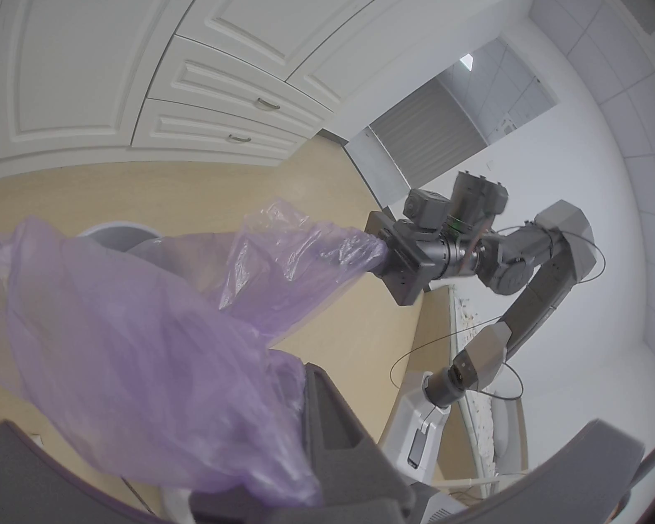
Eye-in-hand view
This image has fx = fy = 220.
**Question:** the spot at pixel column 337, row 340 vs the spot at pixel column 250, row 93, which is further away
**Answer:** It's the spot at pixel column 337, row 340.

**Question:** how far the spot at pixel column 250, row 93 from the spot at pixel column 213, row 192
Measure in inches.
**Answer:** Straight line: 15.2 inches.

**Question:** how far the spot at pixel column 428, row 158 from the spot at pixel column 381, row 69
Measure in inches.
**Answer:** Somewhere around 231.6 inches.

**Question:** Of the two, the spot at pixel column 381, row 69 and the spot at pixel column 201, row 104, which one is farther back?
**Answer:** The spot at pixel column 381, row 69 is more distant.

